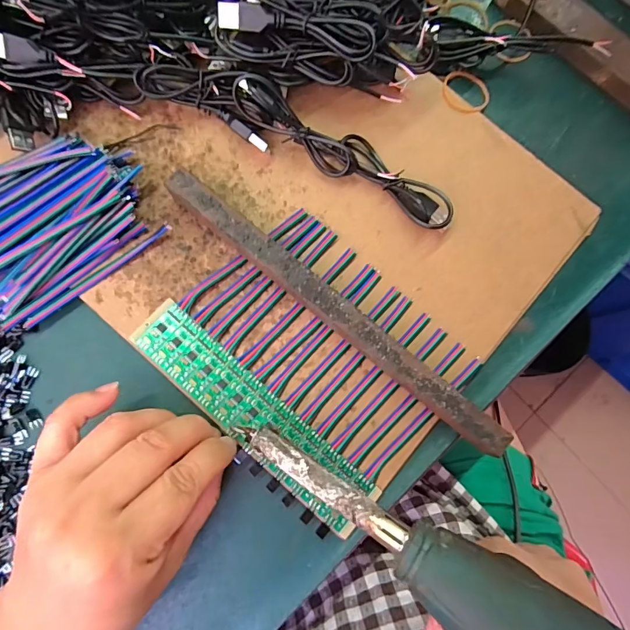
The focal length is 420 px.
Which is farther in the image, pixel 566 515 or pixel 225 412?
pixel 566 515

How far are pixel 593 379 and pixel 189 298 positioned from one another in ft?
3.658

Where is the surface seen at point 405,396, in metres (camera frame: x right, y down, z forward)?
(0.053, 0.048, 0.248)

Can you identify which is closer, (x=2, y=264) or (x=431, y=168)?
(x=2, y=264)

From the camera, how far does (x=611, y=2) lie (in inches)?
12.22

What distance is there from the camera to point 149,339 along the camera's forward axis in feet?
0.803

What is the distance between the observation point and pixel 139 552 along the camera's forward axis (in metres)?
0.170

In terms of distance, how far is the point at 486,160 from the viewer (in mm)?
277

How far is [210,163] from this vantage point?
26.7 cm

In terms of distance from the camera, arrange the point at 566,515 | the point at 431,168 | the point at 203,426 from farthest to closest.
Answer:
1. the point at 566,515
2. the point at 431,168
3. the point at 203,426

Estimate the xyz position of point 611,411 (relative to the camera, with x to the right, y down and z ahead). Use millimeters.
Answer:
(723, 235, 1031)

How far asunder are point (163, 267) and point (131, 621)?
0.177 m

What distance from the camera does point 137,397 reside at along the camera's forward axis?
0.805ft

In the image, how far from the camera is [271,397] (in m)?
0.244

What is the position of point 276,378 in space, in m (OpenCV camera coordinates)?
(-0.022, 0.037, 0.247)

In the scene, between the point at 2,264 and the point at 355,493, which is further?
the point at 2,264

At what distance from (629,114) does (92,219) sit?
361 mm

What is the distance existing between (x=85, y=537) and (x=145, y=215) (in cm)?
17.4

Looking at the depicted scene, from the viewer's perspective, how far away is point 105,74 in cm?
25.1

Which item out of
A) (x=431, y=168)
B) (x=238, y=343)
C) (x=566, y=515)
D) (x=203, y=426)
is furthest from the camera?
(x=566, y=515)

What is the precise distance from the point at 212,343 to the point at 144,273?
0.195 ft

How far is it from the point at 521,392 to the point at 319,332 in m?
0.949

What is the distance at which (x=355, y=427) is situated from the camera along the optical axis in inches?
9.65
